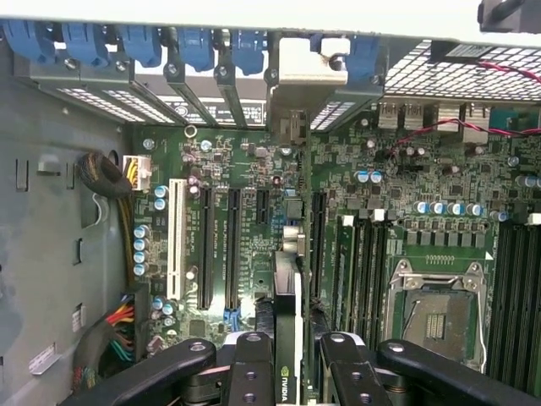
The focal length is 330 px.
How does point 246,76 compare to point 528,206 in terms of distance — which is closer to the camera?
point 246,76

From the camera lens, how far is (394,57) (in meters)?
0.146

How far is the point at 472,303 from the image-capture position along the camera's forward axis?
0.828 ft

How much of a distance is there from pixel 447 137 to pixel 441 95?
4.1 centimetres

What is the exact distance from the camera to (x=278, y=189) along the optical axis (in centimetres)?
24.5

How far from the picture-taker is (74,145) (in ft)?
0.590

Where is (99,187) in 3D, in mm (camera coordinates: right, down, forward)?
(-93, -11, 182)

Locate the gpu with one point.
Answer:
(286, 291)

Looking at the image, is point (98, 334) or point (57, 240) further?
point (98, 334)

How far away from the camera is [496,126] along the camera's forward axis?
0.781ft

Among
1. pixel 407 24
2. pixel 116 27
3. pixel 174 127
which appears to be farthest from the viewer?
pixel 174 127

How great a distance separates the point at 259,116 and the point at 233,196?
0.065 meters

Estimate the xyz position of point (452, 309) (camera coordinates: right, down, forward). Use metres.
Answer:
(0.140, 0.079, 0.252)

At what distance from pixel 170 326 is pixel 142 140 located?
140mm

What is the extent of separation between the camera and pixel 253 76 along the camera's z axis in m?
0.133

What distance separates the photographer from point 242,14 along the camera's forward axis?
3.63 inches

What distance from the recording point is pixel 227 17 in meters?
0.092

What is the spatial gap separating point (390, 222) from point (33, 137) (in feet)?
0.707
